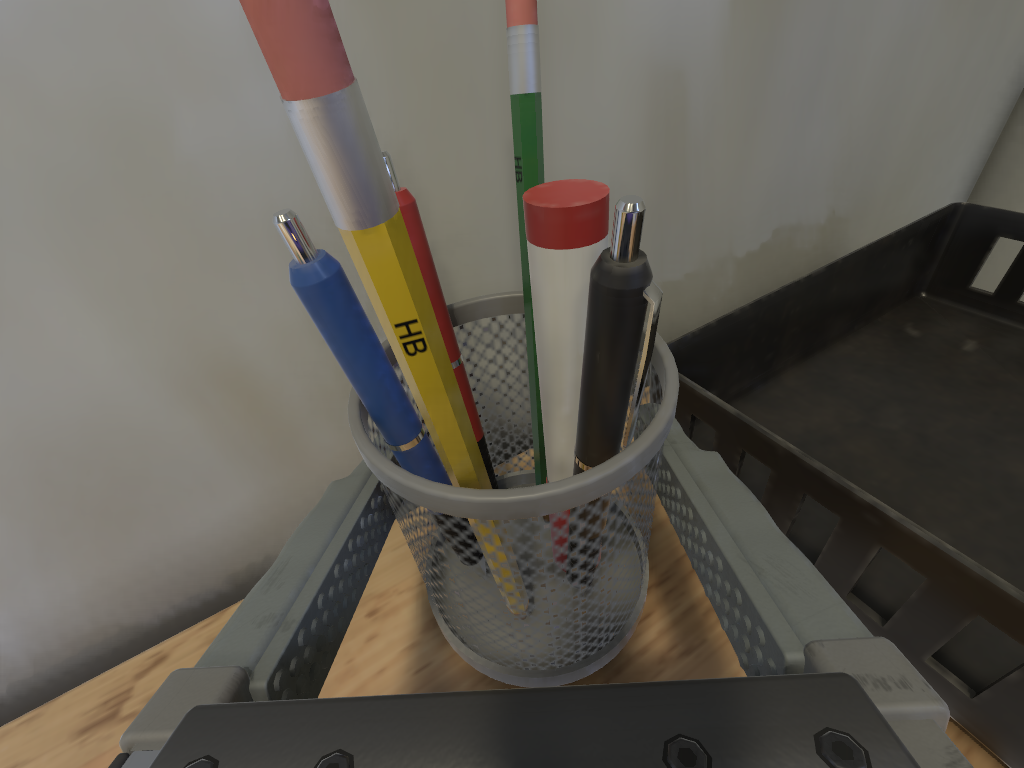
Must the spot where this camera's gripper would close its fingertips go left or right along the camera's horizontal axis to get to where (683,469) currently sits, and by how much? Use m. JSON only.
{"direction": "right", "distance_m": 0.040}

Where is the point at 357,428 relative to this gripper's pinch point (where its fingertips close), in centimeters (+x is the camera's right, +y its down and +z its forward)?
(-3.9, -0.8, -6.1)

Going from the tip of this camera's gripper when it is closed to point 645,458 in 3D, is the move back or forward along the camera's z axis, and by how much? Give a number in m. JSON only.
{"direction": "back", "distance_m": 0.072}

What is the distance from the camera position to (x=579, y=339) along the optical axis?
104 mm

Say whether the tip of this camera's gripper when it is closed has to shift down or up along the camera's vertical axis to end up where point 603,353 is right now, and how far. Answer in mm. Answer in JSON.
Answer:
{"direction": "up", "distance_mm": 24}

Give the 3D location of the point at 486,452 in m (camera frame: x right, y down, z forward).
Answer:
(-0.009, 0.024, 0.163)

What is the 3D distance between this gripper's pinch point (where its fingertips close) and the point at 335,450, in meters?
0.09

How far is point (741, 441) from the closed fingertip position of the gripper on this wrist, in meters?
0.08

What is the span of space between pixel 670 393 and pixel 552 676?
0.319ft

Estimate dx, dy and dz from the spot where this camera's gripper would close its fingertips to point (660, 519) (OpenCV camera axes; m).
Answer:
(0.063, 0.043, 0.043)

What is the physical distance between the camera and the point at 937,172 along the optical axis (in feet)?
1.19

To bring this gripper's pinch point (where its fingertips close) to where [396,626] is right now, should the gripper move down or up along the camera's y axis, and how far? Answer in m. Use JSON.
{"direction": "down", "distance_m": 0.078}

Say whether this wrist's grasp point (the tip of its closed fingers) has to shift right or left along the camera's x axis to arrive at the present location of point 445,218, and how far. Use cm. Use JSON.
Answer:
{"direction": "left", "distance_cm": 2.9}

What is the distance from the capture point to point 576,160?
19.2 cm

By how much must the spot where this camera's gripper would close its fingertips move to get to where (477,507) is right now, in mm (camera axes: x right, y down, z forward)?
(-11, 5, -78)

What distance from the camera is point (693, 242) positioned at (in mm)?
256

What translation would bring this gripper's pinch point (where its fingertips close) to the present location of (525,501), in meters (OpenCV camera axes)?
(-0.001, 0.004, -0.080)

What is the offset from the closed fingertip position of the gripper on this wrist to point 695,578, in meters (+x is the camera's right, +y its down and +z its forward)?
(0.070, 0.060, 0.021)

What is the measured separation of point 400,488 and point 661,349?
71 millimetres

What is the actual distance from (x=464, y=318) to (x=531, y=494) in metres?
0.08
